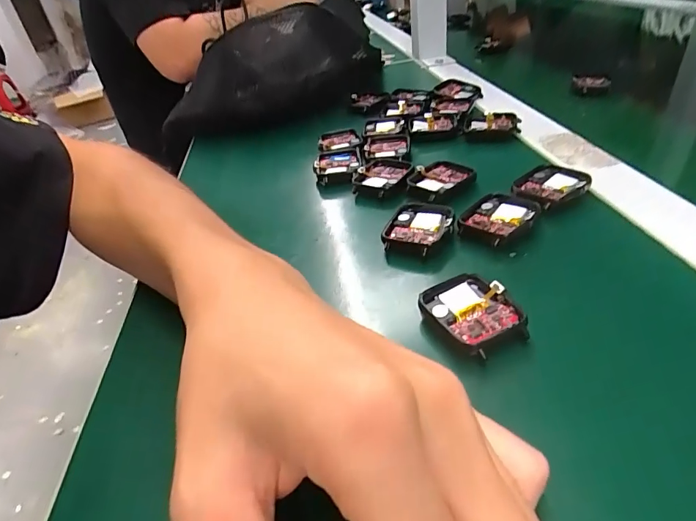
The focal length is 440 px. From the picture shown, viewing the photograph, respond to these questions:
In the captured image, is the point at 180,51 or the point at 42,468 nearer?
the point at 180,51

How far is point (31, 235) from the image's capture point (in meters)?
0.267

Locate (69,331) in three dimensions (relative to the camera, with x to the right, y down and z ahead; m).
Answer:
(-0.908, 0.233, 1.431)

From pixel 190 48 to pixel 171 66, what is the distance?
0.107 meters

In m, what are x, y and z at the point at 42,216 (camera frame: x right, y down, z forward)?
(-0.189, -0.027, 0.271)

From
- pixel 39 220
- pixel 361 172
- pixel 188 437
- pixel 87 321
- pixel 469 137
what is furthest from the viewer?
pixel 87 321

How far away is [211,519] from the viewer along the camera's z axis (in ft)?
0.355

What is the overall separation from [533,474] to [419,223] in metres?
0.167

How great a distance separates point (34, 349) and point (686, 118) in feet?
5.854

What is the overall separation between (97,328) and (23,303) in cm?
132.5

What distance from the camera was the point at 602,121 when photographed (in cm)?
130.6

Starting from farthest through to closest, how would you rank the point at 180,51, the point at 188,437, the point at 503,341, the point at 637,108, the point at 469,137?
the point at 637,108
the point at 180,51
the point at 469,137
the point at 503,341
the point at 188,437

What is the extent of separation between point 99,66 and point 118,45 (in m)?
0.107

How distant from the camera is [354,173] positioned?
0.331 m

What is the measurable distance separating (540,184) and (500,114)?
0.125 m

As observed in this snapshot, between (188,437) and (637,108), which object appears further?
(637,108)

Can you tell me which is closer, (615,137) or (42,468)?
(42,468)

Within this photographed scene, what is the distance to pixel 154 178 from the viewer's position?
0.876 feet

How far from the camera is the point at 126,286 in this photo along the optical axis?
1.609 m

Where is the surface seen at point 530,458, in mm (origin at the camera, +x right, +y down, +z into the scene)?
(55, 60, 133)

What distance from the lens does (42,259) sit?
0.274 m

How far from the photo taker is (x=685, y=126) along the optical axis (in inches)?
29.33

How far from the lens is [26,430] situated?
3.667 ft
